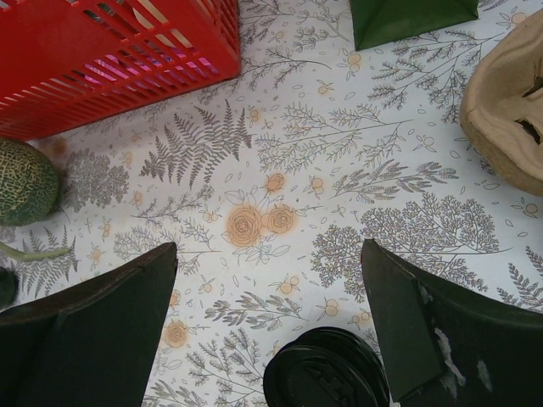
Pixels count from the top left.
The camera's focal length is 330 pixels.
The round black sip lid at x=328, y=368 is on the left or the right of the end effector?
right

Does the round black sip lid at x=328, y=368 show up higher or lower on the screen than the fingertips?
lower

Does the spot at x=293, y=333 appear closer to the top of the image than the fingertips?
no

